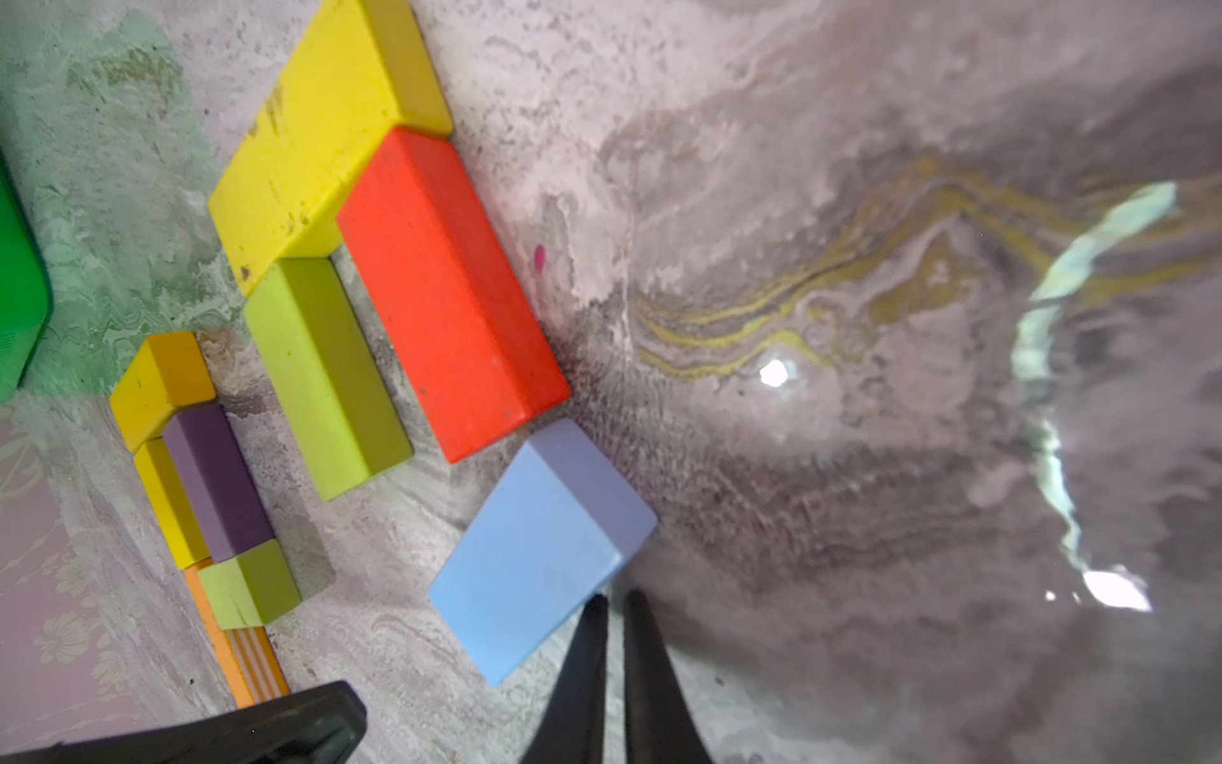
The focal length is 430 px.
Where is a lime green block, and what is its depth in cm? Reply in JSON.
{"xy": [324, 377], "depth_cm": 11.5}
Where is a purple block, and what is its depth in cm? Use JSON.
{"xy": [214, 482], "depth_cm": 18.0}
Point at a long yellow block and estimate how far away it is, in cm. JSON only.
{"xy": [317, 132], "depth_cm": 9.5}
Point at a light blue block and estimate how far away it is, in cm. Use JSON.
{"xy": [541, 542], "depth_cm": 8.6}
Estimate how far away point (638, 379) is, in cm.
8.5
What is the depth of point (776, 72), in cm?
6.3
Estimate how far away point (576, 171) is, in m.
0.082
